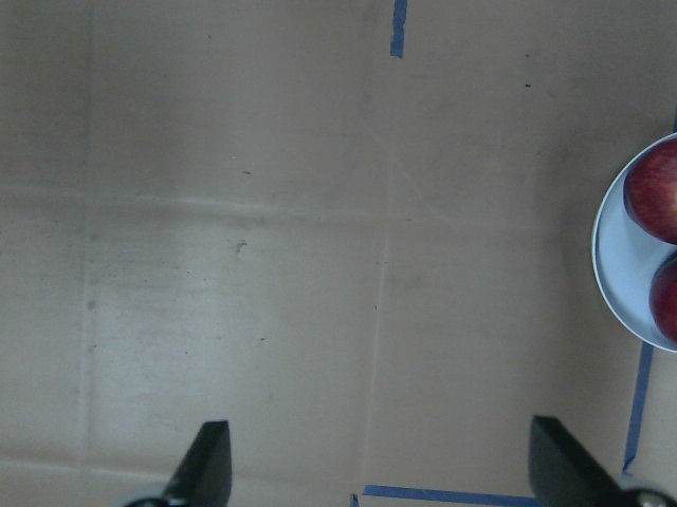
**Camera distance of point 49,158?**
roughly 40.7 cm

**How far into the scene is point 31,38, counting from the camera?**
roughly 39.8 cm

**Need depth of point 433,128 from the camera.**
roughly 40.1 cm

